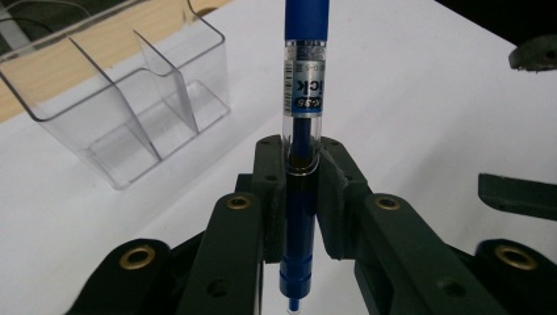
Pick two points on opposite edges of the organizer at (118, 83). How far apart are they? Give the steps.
Real size ≈ 12.9 cm
Edges: (51, 132), (204, 21)
Size in pixels = √((204 - 51)² + (132 - 21)²) = 189 px
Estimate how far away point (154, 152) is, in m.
0.239
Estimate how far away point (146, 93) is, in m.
0.187
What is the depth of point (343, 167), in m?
0.092
